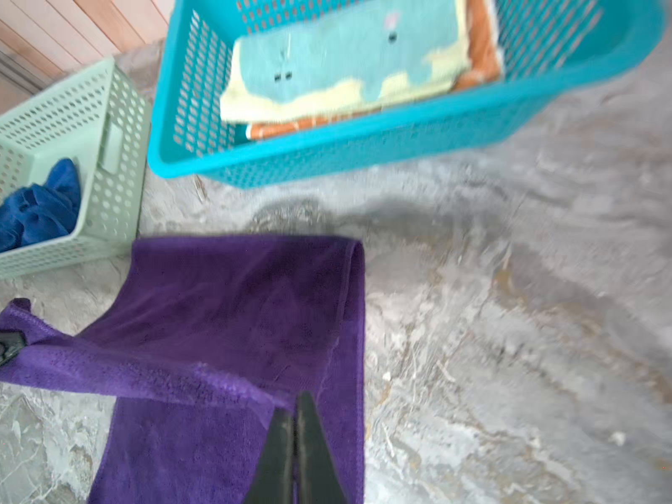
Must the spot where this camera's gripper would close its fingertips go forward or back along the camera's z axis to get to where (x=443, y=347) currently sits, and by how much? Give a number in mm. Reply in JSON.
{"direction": "forward", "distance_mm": 152}

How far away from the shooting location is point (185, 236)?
1.087 ft

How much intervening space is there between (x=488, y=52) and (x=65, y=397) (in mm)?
587

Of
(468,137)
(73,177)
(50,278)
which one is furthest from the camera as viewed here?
(73,177)

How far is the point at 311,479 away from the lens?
0.194 feet

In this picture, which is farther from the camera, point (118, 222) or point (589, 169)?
point (118, 222)

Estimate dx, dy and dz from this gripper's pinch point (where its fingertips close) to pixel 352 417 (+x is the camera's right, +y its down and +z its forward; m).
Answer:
(0.027, 0.079, 0.146)

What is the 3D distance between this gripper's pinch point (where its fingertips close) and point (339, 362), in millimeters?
165

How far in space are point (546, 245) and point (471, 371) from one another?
0.363ft

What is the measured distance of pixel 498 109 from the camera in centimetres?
21.0

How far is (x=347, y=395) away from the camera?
24.5cm

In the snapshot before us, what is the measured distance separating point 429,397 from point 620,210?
194 millimetres

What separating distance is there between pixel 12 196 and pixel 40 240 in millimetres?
126

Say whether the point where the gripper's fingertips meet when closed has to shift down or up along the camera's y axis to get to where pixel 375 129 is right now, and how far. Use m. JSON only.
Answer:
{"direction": "up", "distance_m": 0.126}

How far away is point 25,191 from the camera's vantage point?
343mm

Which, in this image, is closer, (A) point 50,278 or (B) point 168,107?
(B) point 168,107

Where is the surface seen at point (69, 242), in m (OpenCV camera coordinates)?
(-0.308, -0.010, 0.284)

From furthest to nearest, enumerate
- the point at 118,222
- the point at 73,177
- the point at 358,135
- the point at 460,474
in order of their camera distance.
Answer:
the point at 73,177, the point at 118,222, the point at 460,474, the point at 358,135

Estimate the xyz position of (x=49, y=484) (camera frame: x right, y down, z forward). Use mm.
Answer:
(-343, 262, 293)

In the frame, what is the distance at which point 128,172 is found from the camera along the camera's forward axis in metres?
0.351

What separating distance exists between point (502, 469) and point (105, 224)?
1.454 feet

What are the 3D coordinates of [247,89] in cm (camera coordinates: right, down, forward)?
(-10.6, -17.9, 31.7)

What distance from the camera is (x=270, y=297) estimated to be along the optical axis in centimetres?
28.2

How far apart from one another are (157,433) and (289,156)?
0.977ft

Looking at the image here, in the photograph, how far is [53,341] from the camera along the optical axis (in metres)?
0.190

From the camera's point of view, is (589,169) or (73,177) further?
(73,177)

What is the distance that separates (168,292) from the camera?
12.26 inches
